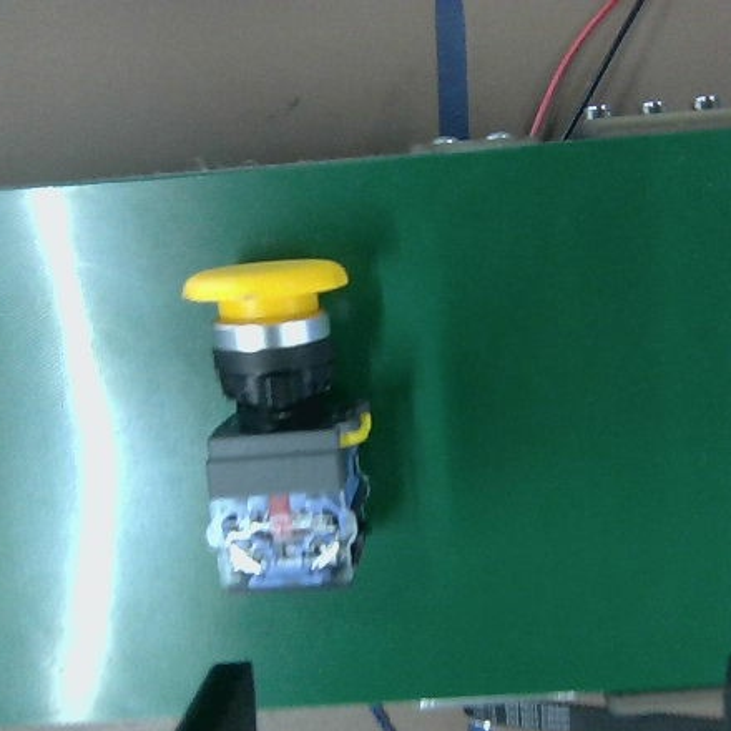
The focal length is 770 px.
Prompt: Does the hand have to go higher or lower in its camera image to point at the yellow-capped button at pixel <264, 291>?
Response: up

Prompt: Forward distance along the tool axis, fingertips to the yellow-capped button at pixel <264, 291>? Report lengths in centimetres. Number only.
Response: 3.5

Prompt: To grab the yellow-capped button at pixel <264, 291>, do I steer left or right?
Response: left

